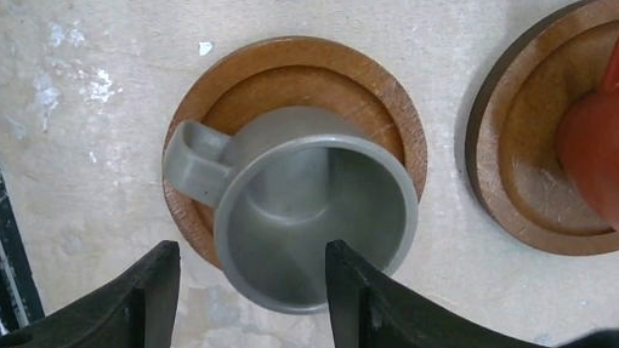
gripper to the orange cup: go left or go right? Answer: Right
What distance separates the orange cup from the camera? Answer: 0.163 meters
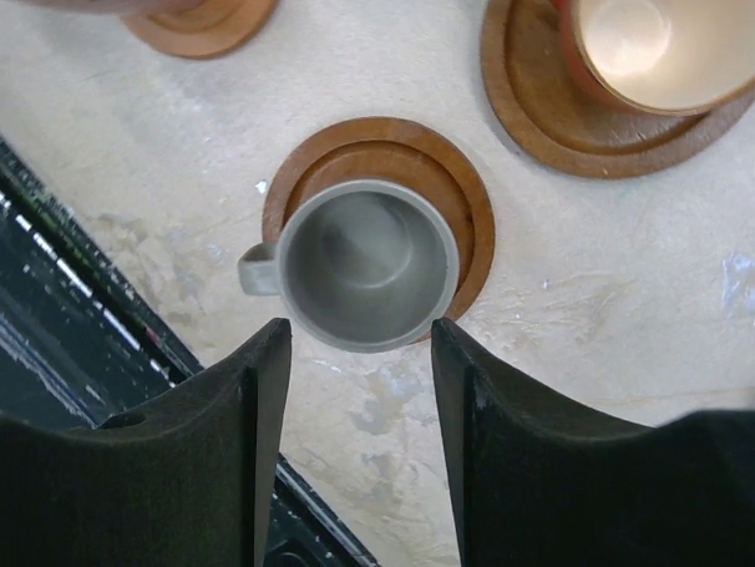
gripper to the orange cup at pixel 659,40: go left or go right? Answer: Right
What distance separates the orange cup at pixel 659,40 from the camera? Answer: 0.188 meters
